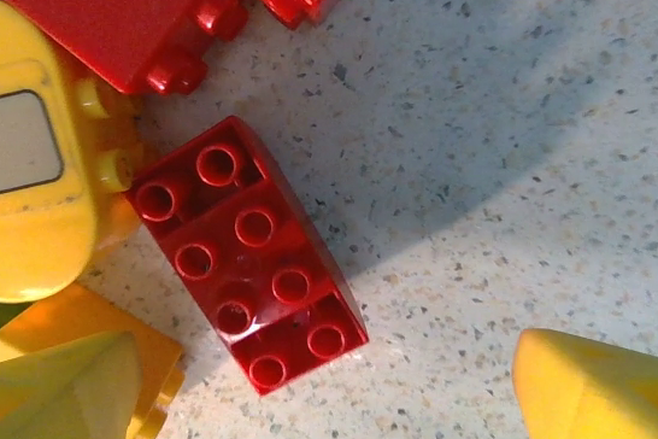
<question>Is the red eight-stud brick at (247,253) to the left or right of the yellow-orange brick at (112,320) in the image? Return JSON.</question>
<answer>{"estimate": "right"}</answer>
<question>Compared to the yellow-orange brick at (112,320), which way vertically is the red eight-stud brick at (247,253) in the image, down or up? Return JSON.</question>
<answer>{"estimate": "up"}</answer>
